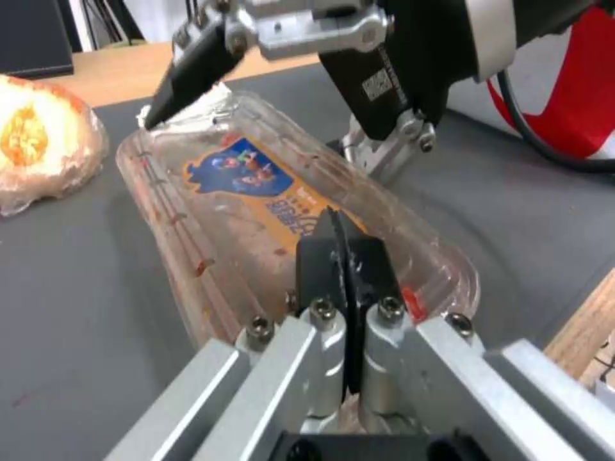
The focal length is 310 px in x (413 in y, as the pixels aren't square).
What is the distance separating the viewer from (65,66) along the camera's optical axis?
0.429m

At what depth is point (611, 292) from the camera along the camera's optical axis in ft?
0.536

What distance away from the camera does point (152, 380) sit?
0.134 metres

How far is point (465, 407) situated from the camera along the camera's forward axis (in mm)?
67

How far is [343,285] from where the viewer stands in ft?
0.343

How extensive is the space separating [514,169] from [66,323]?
0.316 meters

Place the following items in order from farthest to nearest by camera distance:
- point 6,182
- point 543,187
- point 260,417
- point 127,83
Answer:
point 127,83 → point 543,187 → point 6,182 → point 260,417

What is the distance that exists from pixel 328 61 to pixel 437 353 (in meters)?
0.098

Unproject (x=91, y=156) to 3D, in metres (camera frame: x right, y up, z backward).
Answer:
(-0.166, 0.044, -0.238)

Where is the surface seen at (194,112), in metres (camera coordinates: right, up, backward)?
(-0.101, 0.081, -0.279)

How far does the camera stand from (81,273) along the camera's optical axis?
0.577 feet

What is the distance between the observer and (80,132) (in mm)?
232

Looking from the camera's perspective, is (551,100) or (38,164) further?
(551,100)

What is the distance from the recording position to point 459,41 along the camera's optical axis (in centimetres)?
11.7

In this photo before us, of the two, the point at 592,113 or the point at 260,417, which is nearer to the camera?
the point at 260,417

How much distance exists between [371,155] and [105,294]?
15.4cm

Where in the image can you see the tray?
[257,211]

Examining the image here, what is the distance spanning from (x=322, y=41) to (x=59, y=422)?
0.149 m
